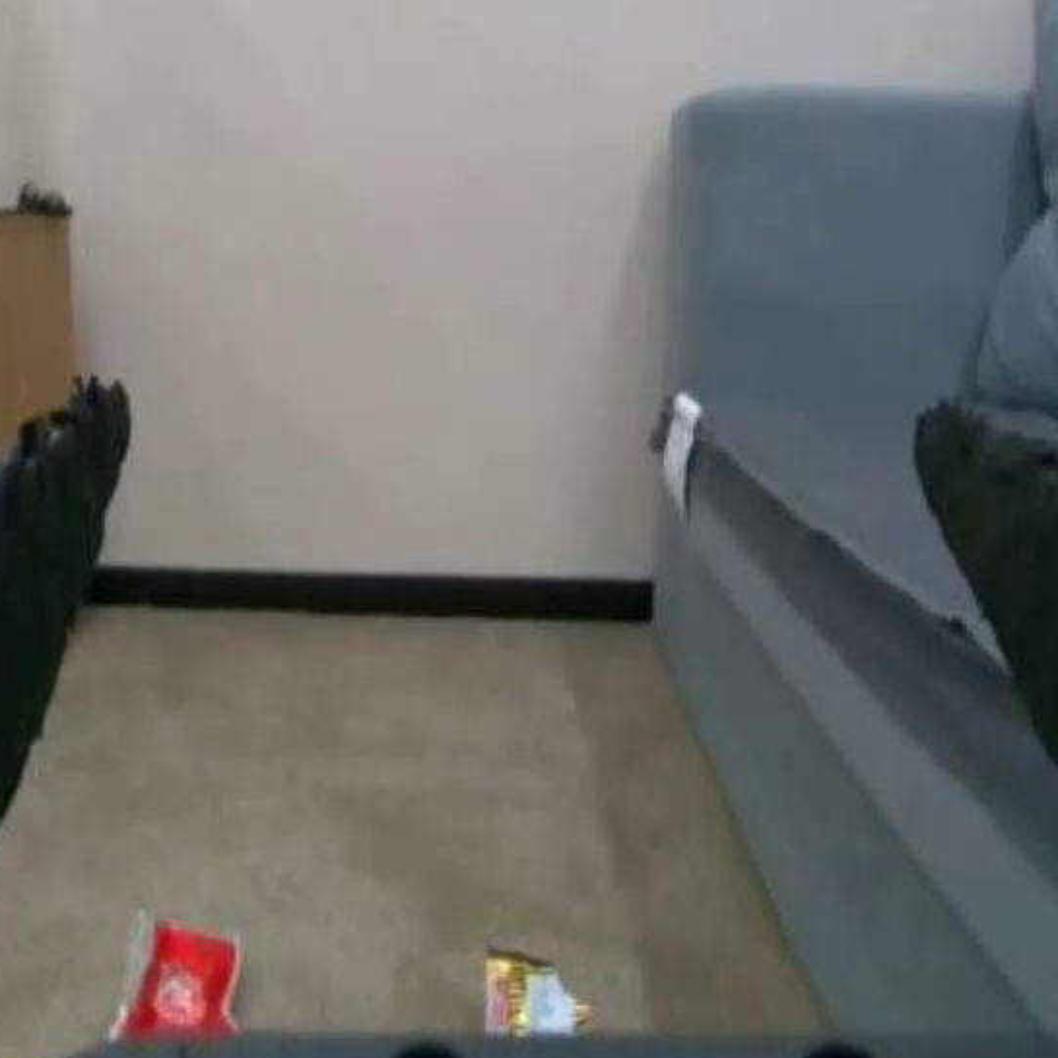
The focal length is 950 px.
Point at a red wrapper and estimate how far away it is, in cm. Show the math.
Location: (181, 969)
Endpoints: (127, 976), (231, 999)
Size in pixels = √((231 - 127)² + (999 - 976)²) = 107 px
True size ≈ 7.9 cm
Distance from the camera = focal length × true size / size in pixels = 950 × 7.9 / 107 = 70.1 cm
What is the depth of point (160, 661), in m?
1.256
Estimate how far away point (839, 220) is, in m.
1.186
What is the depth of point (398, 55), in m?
1.337
